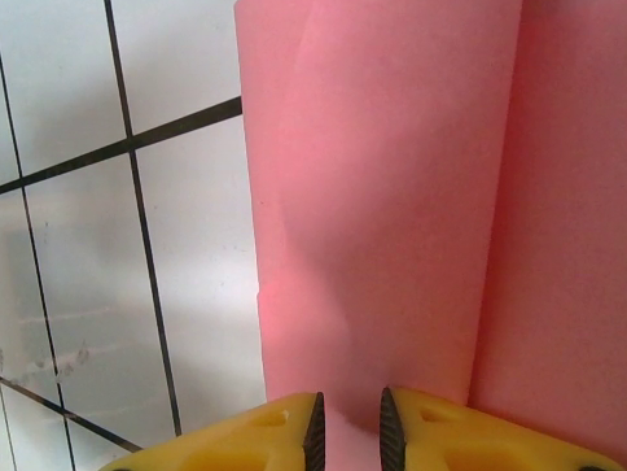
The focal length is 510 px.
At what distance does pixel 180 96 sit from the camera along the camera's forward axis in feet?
0.420

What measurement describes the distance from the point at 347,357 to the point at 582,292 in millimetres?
44

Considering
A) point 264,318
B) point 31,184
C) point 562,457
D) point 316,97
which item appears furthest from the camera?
point 31,184

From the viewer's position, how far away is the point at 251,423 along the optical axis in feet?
0.252

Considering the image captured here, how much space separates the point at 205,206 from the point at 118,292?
0.203 feet

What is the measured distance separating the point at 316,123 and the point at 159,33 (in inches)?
2.52

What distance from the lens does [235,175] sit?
117 mm

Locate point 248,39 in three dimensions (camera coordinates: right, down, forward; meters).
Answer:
(-0.013, -0.040, 0.104)

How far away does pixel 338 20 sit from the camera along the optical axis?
0.271 feet

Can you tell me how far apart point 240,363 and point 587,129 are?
9.5 cm

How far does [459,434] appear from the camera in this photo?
0.071 m

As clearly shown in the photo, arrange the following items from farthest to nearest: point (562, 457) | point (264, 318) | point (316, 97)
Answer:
point (264, 318) > point (316, 97) > point (562, 457)

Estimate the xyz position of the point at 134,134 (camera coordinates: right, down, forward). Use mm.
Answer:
(-51, -29, 147)

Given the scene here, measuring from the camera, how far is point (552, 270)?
0.070 meters

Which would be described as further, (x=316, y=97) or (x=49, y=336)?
(x=49, y=336)

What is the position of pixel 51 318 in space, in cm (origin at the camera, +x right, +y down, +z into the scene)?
(-11.0, 3.5, 22.1)

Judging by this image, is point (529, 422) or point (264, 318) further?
point (264, 318)

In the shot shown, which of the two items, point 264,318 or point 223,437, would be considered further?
point 264,318

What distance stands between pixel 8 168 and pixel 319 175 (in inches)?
7.60

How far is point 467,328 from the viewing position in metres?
0.080

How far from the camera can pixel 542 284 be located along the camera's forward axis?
7.1 centimetres

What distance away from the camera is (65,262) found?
0.199 metres

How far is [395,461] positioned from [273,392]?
0.139ft
